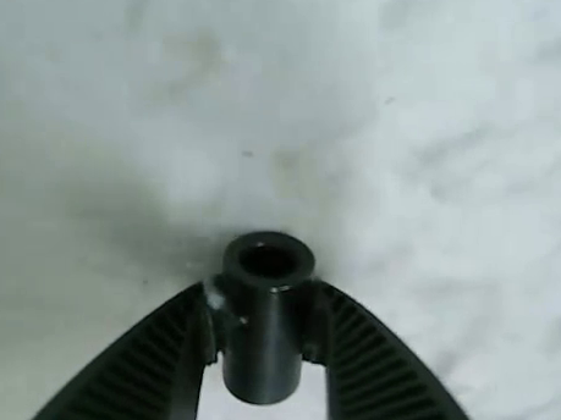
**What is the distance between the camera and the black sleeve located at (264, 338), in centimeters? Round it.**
11

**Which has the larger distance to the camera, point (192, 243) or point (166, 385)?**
point (192, 243)

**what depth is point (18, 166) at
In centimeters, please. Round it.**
11

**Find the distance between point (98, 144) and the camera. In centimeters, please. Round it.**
11

